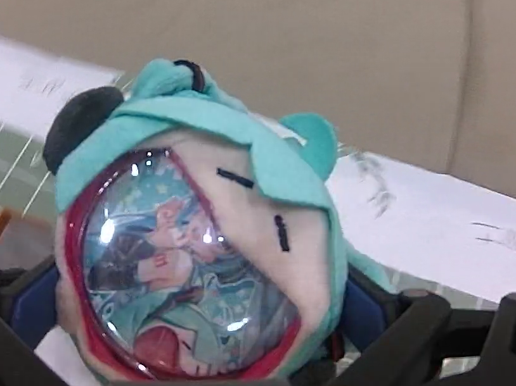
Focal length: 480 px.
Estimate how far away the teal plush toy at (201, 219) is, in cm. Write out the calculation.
Actual size ≈ 7.3 cm
Endpoints: (56, 231), (335, 208)
Size in the image = √((335 − 56)² + (231 − 208)²) = 280 px
Depth = focal length × actual size / size in the image = 480 × 7.3 / 280 = 12.5 cm
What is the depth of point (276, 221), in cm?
12.2
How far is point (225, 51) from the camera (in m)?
0.596
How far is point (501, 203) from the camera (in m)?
0.453
